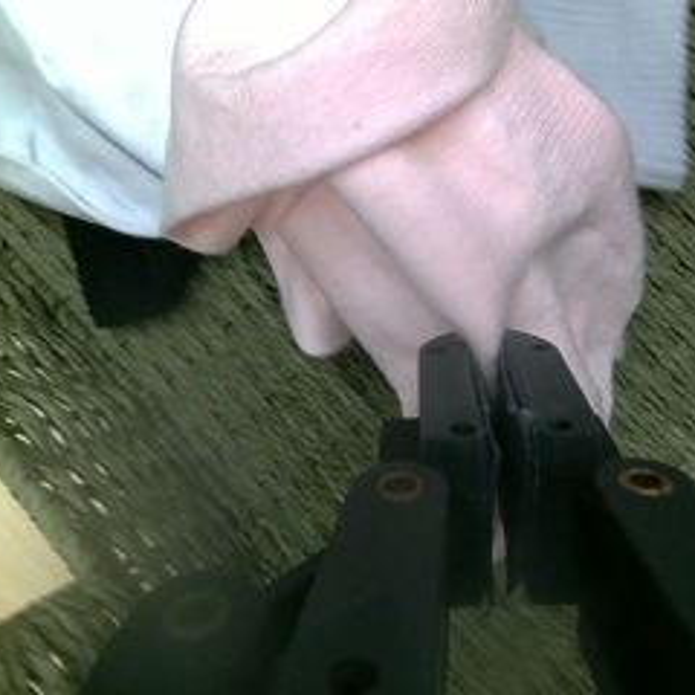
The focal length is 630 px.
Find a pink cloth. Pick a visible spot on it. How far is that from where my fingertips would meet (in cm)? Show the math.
Where the fingertips would meet: at (476, 395), depth ≈ 11.2 cm
Pink cloth: at (395, 140), depth ≈ 10.9 cm
Forward = object depth − fingertip depth = 10.9 − 11.2 = -0.3 cm
Right of the fingertips ≈ -1.4 cm
Down from the fingertips ≈ -4.4 cm
Total distance = √(forward² + right² + down²) = √((-0.3)² + (-1.4)² + (-4.4)²) = 4.6 cm
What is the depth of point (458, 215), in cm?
11.2
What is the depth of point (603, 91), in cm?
17.3
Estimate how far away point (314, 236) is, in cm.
12.7
